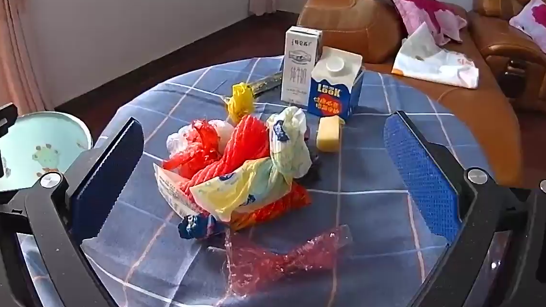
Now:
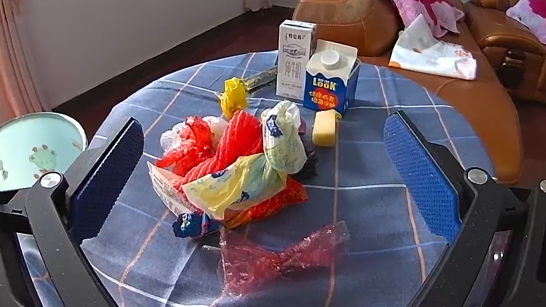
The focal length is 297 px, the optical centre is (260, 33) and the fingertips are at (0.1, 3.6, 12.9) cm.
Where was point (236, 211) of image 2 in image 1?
[242, 213]
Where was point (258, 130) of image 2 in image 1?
[265, 135]
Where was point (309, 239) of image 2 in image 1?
[312, 242]
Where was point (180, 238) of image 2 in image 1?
[185, 239]
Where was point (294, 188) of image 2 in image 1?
[298, 192]
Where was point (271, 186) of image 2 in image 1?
[277, 189]
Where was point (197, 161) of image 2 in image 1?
[204, 164]
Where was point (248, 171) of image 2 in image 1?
[255, 174]
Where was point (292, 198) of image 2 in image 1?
[296, 202]
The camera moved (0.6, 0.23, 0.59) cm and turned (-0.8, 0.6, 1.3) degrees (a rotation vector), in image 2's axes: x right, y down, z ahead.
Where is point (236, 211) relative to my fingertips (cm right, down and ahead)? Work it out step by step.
Match in image 1: (242, 213)
Lens distortion: too large to triangulate
Estimated depth: about 25.9 cm
Right of the camera: about -2.4 cm
Down from the camera: about 17.8 cm
Offset = (right, down, depth) - fingertips = (-2.4, 17.8, 25.9) - (0.1, 3.6, 12.9) = (-2.5, 14.2, 13.0) cm
Would the fingertips close on that exact spot? no
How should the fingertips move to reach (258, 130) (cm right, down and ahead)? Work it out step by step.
Match in image 1: (265, 135)
Lens distortion: small
Without the rotation = (265, 135) rotated by (0.8, -0.6, -1.3) degrees = (264, 130)
Disparity in x = 264 - 258 = 6 px, too small to triangulate
Estimated depth: about 27.6 cm
Right of the camera: about -0.2 cm
Down from the camera: about 9.4 cm
Offset = (right, down, depth) - fingertips = (-0.2, 9.4, 27.6) - (0.1, 3.6, 12.9) = (-0.3, 5.8, 14.7) cm
Would the fingertips close on that exact spot? no
